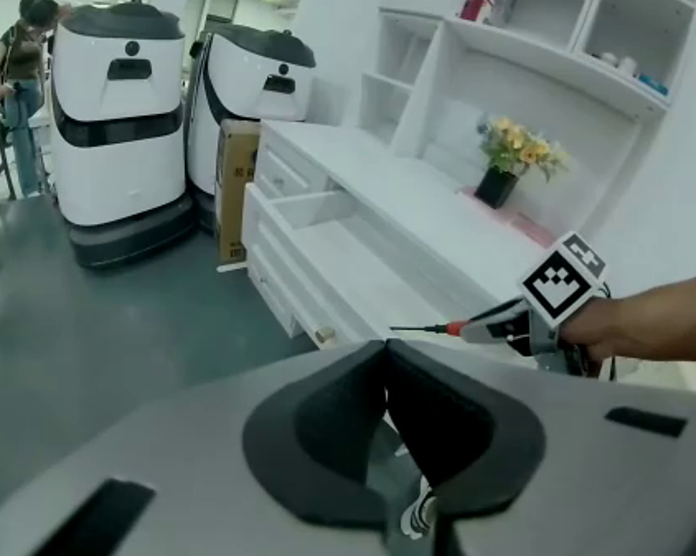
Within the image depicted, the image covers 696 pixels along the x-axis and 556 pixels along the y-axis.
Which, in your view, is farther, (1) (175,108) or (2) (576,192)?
(1) (175,108)

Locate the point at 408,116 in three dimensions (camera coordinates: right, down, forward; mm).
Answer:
(199, -558, 726)

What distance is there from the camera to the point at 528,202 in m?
0.735

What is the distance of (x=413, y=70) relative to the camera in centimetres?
82.1

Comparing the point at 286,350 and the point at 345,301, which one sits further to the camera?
the point at 286,350

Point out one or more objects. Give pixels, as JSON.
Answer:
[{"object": "screwdriver", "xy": [441, 329]}]

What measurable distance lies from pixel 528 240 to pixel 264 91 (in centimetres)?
126.0

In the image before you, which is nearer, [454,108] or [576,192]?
[576,192]

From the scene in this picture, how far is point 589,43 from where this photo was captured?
1.011 feet

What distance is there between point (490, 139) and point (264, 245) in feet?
2.297

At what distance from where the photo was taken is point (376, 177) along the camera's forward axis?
61.5 cm

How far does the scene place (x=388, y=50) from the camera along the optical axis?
2.428ft

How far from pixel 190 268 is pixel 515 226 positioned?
4.646ft

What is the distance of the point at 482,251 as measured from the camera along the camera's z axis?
0.485 meters

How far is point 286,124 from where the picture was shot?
0.750 metres

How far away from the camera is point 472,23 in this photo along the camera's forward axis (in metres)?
0.434

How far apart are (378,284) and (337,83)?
130.2 cm

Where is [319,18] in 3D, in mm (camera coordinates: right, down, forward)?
(-259, -1626, 1078)
